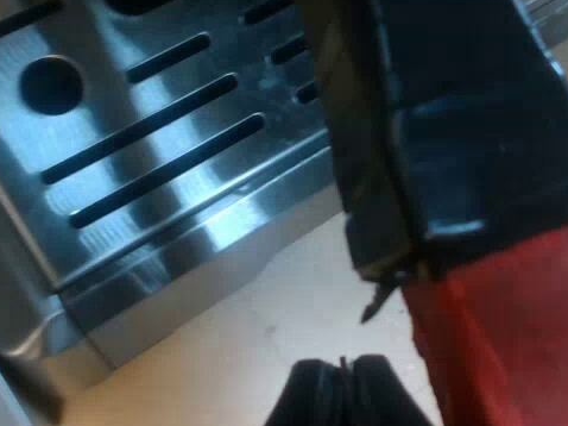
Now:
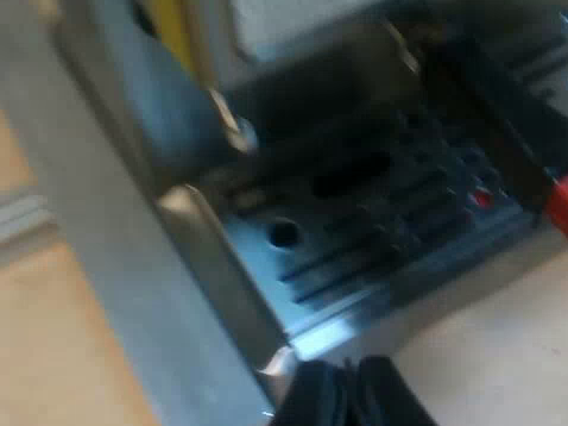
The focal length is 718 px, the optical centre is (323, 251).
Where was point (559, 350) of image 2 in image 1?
hidden
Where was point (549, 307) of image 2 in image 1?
hidden
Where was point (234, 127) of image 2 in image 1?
out of view
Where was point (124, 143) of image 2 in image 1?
out of view
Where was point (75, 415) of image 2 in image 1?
out of view
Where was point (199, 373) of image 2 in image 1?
out of view
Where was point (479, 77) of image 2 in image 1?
out of view
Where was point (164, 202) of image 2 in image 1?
out of view
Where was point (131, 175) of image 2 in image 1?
out of view
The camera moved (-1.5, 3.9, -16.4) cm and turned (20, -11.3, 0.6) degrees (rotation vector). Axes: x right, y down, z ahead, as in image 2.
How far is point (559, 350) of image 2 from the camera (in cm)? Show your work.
Match in image 1: hidden, so can't triangulate
Depth ≈ 42.1 cm
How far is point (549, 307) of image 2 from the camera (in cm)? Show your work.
Match in image 1: hidden, so can't triangulate
Depth ≈ 43.6 cm
